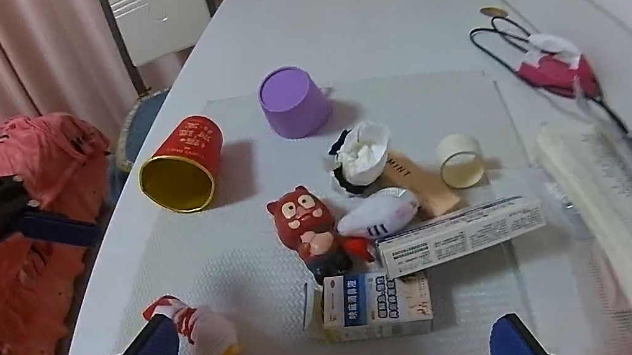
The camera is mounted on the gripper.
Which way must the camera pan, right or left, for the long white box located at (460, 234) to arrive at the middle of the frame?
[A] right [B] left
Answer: [A]
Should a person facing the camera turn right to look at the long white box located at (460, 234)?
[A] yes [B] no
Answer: [B]
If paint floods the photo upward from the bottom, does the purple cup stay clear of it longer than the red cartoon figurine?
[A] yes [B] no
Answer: [A]
